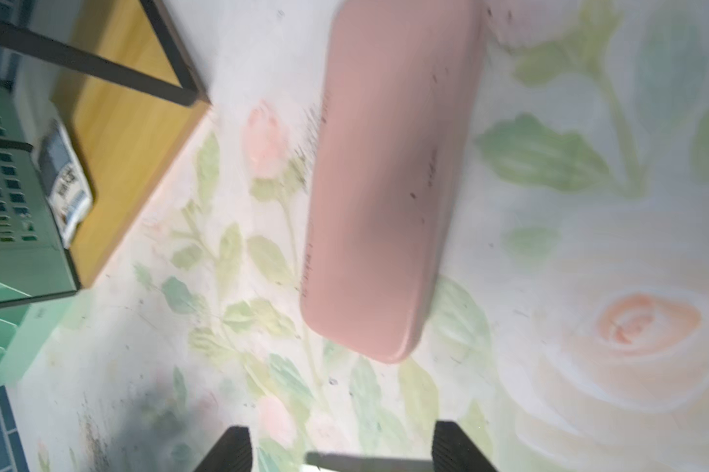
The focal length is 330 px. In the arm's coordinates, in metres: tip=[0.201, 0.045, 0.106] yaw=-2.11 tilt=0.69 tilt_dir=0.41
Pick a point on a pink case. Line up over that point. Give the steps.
Pink case: at (387, 170)
Spot straight below the gripper: (435, 337)
Gap right in the picture: about -0.014 m
Gap up in the picture: about 0.079 m
Picture right, in the arm's axes = (cos(yaw), sin(yaw)) = (cos(-2.11), sin(-2.11)) = (-0.513, -0.858)
Picture up, in the arm's axes = (-sin(yaw), cos(yaw)) = (0.858, -0.513)
Move = gap right * picture right + gap up * picture up = -0.014 * (-0.513, -0.858) + 0.079 * (0.858, -0.513) = (0.075, -0.029) m
New position = tip + move = (0.201, 0.045) + (0.075, -0.029) = (0.276, 0.016) m
Distance to move = sqrt(0.075^2 + (-0.029)^2) = 0.080 m
Already lined up (within 0.02 m)? 0.080 >= 0.02, so no
